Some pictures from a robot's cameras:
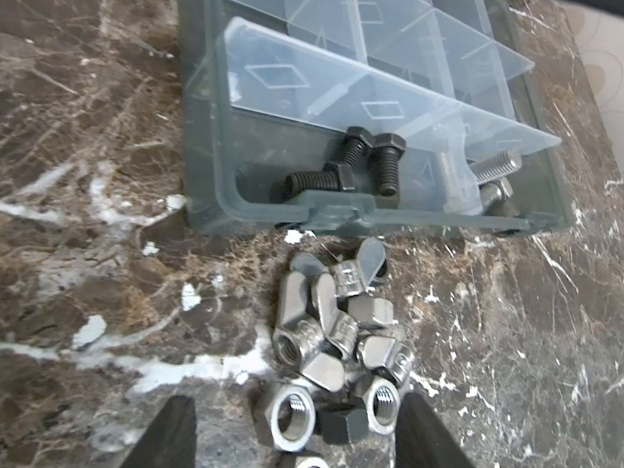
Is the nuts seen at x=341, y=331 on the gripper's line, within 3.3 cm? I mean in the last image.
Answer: No
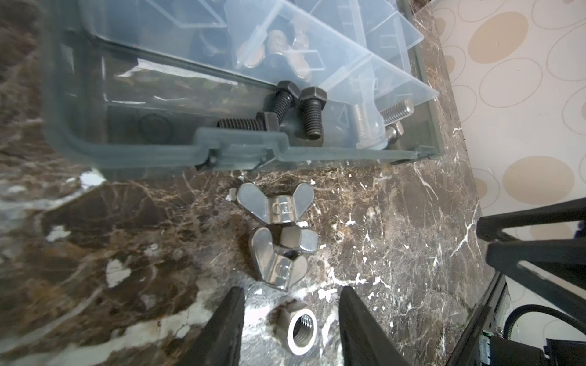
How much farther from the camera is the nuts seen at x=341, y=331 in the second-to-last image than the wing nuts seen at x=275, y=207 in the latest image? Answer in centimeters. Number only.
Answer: 6.7
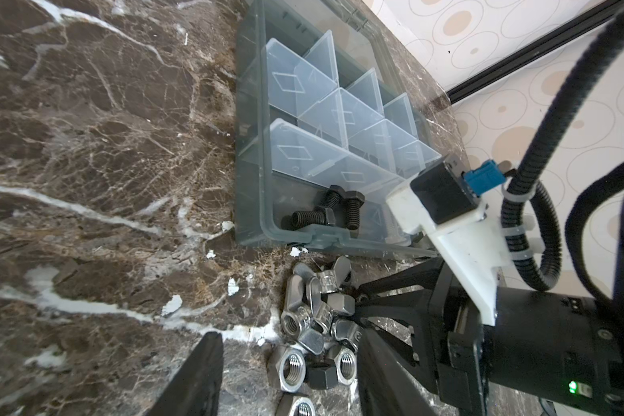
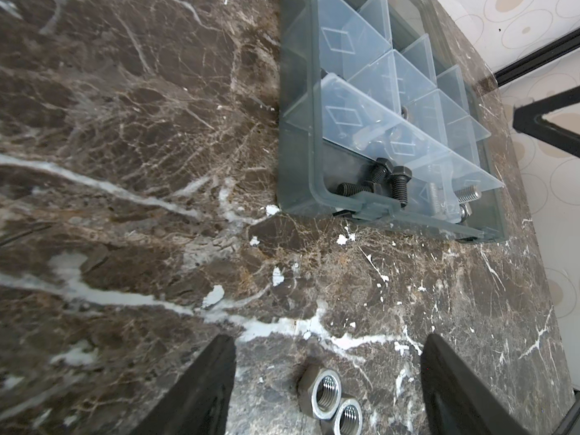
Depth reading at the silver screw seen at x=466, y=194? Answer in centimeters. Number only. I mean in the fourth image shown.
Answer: 29.9
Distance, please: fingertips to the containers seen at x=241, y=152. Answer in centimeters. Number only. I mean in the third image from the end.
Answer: 6.6
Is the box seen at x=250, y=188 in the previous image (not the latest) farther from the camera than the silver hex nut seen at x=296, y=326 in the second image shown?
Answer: Yes
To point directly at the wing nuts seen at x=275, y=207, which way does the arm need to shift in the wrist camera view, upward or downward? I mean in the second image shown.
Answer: up
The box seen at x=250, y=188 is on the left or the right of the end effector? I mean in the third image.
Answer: left
